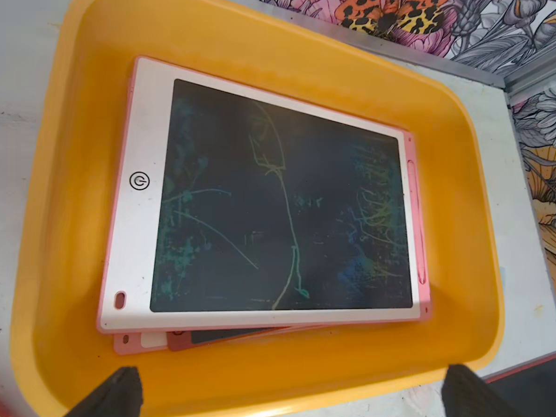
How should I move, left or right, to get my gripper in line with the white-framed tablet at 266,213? left
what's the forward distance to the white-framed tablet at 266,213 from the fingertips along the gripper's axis 165 millimeters
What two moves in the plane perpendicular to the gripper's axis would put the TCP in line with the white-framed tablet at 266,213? 24 millimeters to the left, 32 millimeters down
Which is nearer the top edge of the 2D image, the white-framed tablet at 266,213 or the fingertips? the white-framed tablet at 266,213
